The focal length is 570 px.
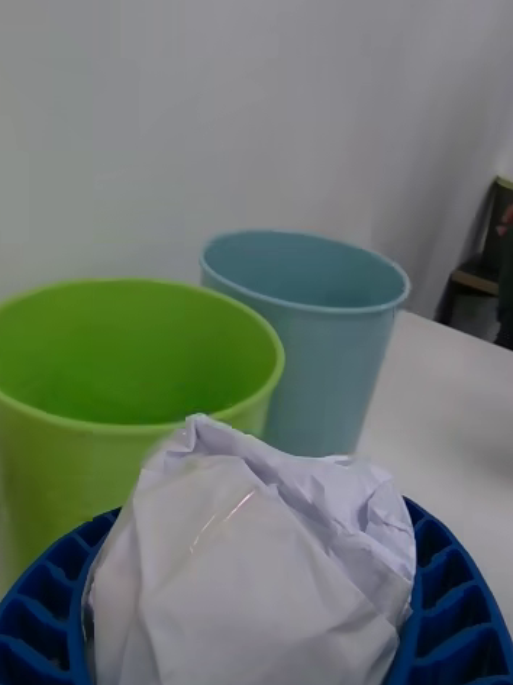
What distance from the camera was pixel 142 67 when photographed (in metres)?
0.458

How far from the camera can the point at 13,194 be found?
407mm

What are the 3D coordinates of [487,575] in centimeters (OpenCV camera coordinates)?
(19.5, 19.7, 47.9)

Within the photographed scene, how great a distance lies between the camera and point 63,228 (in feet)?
1.479

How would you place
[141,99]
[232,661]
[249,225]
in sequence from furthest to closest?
[249,225] > [141,99] > [232,661]

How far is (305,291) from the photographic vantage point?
534 mm

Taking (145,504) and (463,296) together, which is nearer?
(145,504)

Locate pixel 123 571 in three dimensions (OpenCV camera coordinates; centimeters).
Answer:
(-2.2, 3.8, 9.5)

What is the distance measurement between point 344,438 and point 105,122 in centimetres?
31.6

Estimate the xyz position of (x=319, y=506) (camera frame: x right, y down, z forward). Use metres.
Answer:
(0.011, 0.030, 0.103)

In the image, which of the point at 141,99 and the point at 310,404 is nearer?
the point at 310,404

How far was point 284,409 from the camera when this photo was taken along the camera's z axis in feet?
1.376

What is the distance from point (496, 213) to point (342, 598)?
1.689 m

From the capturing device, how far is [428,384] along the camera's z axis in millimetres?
759

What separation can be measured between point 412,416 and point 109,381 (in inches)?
16.19

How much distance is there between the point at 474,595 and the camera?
0.099 meters

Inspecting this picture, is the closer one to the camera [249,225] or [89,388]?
[89,388]

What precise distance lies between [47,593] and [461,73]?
1.156m

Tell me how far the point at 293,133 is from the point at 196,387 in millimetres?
397

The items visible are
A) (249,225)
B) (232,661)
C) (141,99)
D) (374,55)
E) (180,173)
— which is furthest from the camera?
(374,55)

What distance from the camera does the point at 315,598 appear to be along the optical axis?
0.289 feet

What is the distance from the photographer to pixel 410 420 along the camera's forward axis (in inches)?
26.71

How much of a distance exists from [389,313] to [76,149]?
0.267 metres
